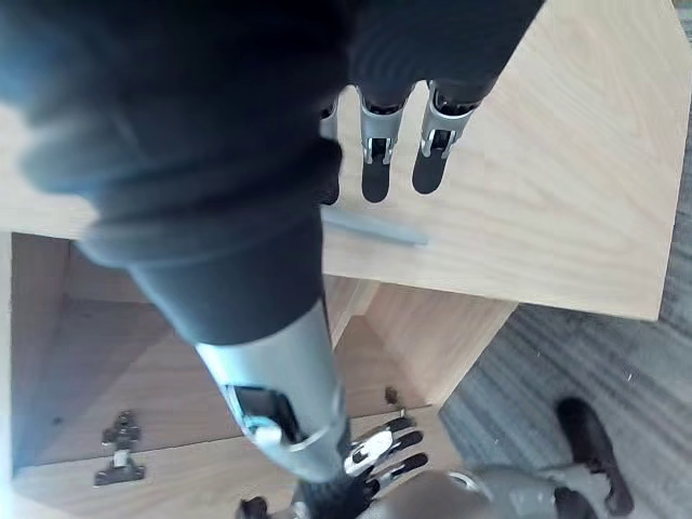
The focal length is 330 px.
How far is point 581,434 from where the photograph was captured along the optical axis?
59.7 centimetres

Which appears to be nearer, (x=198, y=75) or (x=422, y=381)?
(x=198, y=75)

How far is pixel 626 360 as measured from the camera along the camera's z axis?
0.559 metres

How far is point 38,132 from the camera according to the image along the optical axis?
0.218 ft

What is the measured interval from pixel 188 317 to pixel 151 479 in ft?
1.703

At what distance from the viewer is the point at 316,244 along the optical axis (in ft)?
0.334

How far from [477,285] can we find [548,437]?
0.526m

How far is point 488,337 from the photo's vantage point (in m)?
0.761

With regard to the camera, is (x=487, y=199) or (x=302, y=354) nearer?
(x=302, y=354)

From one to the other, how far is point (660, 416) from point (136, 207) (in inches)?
29.87

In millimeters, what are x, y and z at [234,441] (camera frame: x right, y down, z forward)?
(-179, 296, 569)

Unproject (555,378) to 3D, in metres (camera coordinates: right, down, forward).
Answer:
(0.434, 0.212, 0.647)

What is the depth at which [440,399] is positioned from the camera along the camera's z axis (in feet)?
2.750

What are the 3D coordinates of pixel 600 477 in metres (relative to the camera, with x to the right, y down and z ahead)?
(0.447, 0.348, 0.544)

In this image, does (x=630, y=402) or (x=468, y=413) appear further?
(x=468, y=413)

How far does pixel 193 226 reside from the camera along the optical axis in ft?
0.250

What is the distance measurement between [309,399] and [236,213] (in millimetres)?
103

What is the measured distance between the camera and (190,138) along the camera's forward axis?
0.061 m

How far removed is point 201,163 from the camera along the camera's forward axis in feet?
0.215

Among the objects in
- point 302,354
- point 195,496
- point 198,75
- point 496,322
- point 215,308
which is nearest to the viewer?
point 198,75

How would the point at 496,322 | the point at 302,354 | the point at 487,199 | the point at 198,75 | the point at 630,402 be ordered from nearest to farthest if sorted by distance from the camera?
the point at 198,75 → the point at 302,354 → the point at 487,199 → the point at 630,402 → the point at 496,322

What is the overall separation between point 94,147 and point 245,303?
0.054 meters

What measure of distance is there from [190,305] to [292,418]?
0.081 m
